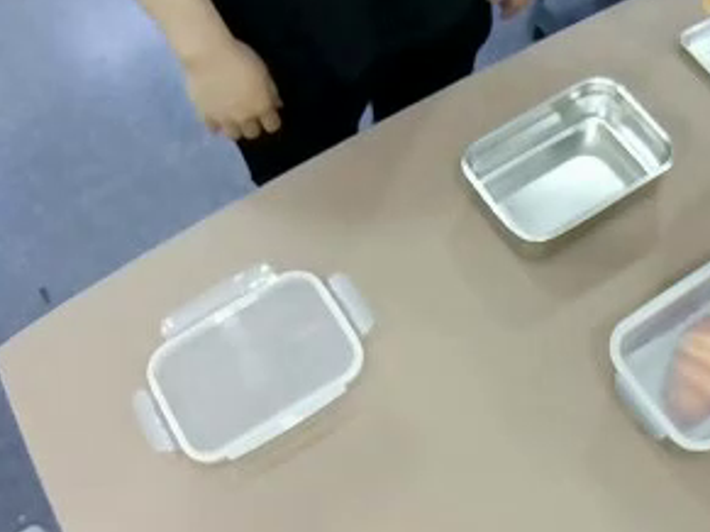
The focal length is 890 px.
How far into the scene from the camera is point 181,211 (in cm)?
197.7

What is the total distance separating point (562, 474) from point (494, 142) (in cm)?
32.5

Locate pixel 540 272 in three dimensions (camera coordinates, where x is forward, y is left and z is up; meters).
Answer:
(0.814, -0.172, -0.005)

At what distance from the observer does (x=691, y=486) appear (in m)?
0.70

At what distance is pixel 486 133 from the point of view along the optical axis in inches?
35.27

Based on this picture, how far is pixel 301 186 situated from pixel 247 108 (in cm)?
10.4

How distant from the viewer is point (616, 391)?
75.0 centimetres

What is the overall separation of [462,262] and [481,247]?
0.02m

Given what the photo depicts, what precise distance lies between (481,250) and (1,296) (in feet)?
4.78

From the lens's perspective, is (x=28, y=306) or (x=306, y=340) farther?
(x=28, y=306)

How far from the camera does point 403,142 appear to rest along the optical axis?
0.90 m

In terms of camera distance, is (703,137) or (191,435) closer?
(191,435)

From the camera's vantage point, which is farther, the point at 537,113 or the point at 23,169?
the point at 23,169

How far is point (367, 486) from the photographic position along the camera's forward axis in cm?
74.3

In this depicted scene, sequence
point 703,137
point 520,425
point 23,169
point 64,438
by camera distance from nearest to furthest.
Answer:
point 520,425 < point 64,438 < point 703,137 < point 23,169

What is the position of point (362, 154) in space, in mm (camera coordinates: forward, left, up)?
(901, -6, 113)

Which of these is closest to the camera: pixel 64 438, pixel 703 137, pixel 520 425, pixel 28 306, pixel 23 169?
pixel 520 425

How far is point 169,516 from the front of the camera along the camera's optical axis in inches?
29.74

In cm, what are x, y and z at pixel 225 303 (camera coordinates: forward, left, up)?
(83.4, 12.3, -3.4)

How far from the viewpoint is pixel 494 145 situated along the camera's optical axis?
847 mm

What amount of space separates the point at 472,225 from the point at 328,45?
0.25 metres

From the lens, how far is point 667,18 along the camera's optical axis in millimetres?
943

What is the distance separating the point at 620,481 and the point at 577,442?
0.05m
